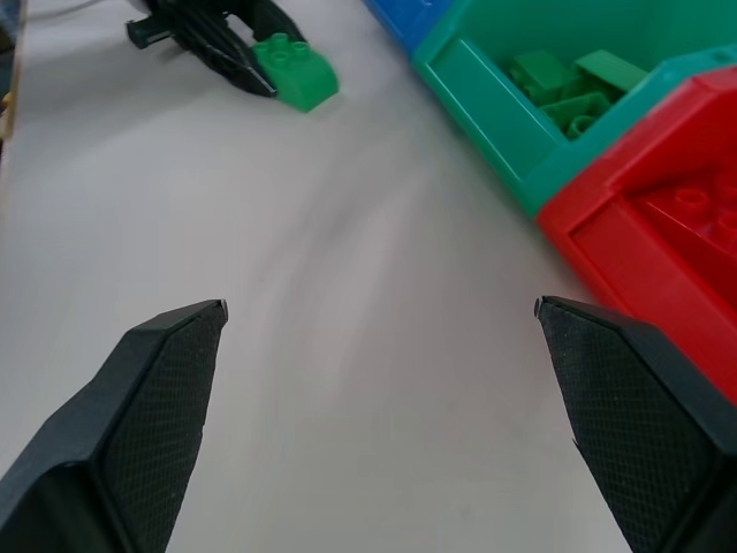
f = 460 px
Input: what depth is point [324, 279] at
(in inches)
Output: Maybe 8 inches.
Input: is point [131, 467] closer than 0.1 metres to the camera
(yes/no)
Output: Yes
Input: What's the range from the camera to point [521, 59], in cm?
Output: Roughly 22 centimetres from the viewpoint.
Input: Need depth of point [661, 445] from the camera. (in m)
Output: The camera is 0.06 metres from point [661, 445].
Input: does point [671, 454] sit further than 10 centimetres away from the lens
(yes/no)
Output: No
